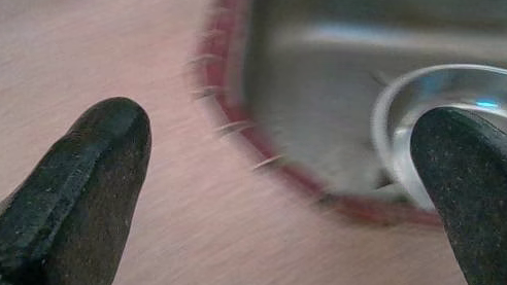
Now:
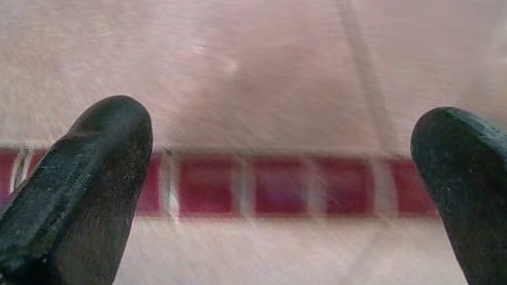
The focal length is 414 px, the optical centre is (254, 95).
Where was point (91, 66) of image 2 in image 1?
out of view
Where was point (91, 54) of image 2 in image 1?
out of view
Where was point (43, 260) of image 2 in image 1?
on the gripper
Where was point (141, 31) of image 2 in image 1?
out of view
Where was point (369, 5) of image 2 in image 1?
out of view
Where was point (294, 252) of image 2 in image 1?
out of view
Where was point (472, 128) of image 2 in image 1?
on the gripper
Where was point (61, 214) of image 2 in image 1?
on the gripper
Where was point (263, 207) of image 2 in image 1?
out of view
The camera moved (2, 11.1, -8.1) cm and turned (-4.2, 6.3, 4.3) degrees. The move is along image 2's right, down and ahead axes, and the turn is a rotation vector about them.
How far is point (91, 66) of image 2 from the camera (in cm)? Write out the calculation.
Match in image 1: out of view, so can't triangulate
Estimated depth ≈ 14.2 cm
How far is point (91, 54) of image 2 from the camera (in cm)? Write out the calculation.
Match in image 1: out of view, so can't triangulate
Estimated depth ≈ 14.6 cm
